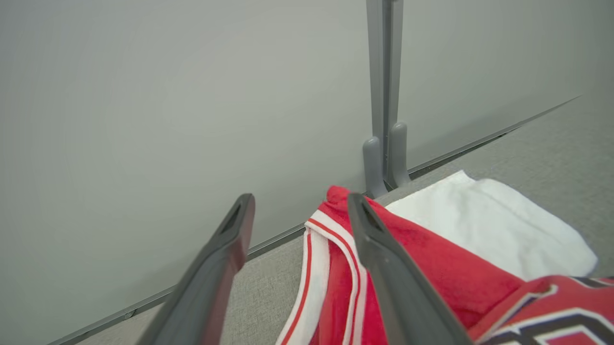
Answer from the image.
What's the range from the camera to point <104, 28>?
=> 24.8 cm
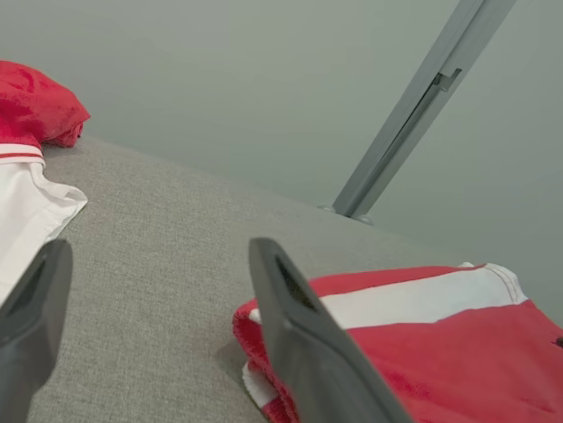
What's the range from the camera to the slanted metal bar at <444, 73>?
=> 71.2 cm
